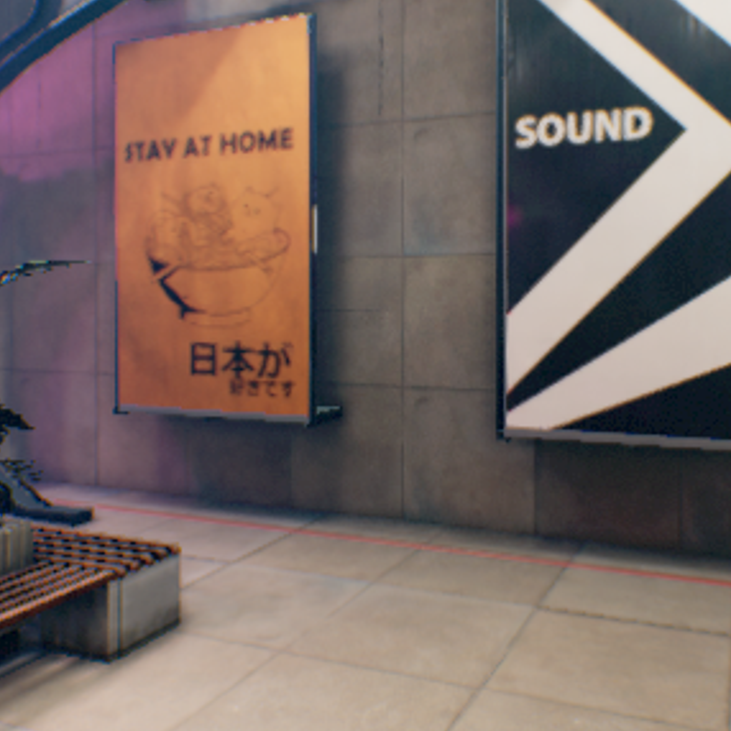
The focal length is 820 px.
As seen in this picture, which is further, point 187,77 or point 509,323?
point 187,77

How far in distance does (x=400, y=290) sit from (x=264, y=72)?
281cm

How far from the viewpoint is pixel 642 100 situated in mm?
7093

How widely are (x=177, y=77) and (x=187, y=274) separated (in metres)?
2.27

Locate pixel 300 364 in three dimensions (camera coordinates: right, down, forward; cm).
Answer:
(-67, -5, 890)

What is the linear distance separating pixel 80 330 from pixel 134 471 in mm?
2055

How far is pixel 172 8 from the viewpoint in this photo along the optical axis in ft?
33.9

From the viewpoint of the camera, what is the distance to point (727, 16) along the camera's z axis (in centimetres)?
672

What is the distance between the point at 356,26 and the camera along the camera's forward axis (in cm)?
922

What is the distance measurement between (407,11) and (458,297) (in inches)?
130

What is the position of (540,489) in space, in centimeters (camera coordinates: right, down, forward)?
(189, 128, 871)

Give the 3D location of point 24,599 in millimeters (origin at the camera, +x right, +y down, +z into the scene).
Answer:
(-2137, 1450, 5474)

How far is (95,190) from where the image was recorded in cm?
1111

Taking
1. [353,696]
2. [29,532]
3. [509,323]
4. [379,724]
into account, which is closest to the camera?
[379,724]

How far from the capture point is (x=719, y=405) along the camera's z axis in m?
7.04

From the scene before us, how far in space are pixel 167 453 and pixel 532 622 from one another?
5.93m

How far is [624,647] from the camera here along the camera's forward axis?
595 centimetres

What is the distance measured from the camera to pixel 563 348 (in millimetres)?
7613

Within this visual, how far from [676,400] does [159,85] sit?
21.9ft

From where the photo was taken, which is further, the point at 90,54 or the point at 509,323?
the point at 90,54

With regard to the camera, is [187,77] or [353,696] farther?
[187,77]

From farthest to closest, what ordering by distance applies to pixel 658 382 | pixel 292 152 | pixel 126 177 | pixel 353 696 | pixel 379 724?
1. pixel 126 177
2. pixel 292 152
3. pixel 658 382
4. pixel 353 696
5. pixel 379 724

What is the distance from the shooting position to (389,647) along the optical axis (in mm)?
6072
